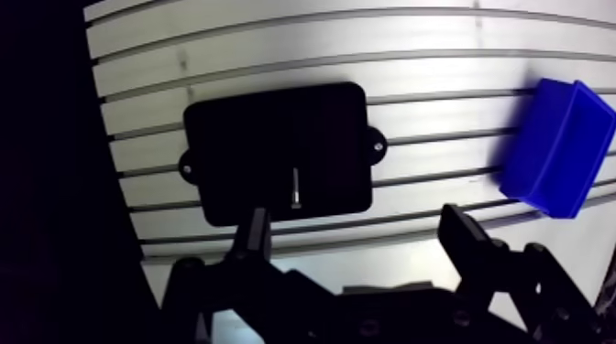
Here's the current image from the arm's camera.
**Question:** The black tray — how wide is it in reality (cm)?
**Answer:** 15

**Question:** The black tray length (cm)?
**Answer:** 24

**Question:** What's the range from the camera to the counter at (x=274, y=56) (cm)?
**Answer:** 37

